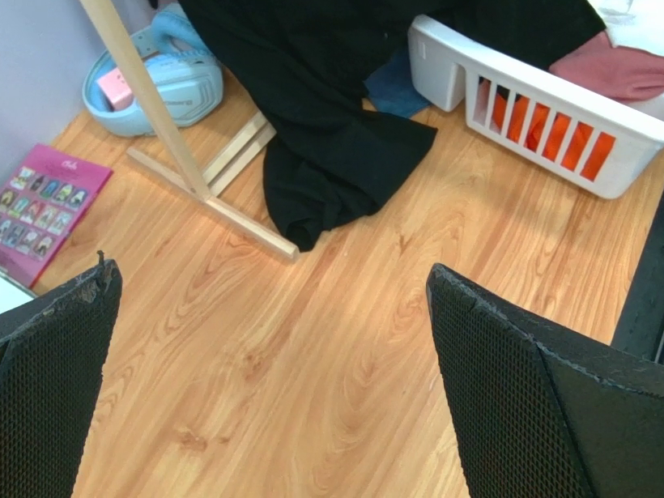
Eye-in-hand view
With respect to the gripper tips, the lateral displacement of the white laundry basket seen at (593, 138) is 0.283 m to the right.
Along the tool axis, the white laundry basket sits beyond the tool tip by 0.270 m.
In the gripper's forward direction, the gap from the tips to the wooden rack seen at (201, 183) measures 0.316 m.
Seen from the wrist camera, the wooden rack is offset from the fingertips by 0.084 m to the left.
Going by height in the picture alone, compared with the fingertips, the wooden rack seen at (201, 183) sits higher.
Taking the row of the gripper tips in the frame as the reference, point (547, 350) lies below it.
